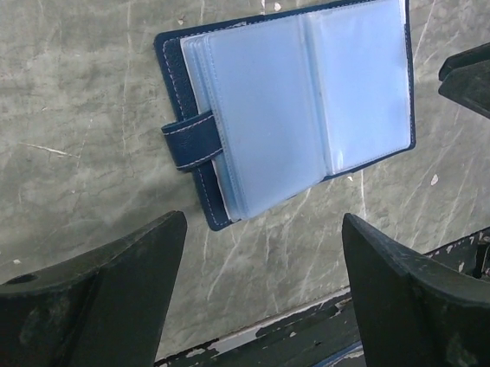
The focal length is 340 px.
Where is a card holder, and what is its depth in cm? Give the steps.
Pixel: (305, 92)
Opposite edges: (280, 13), (312, 184)
Size in the image = √((312 - 280)² + (184 - 13)²) = 174 px
True size ≈ 9.6 cm
Depth = focal length × true size / size in the image = 340 × 9.6 / 174 = 18.8 cm
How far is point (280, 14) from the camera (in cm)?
17.7
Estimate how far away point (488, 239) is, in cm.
36.5
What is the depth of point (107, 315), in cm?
8.4
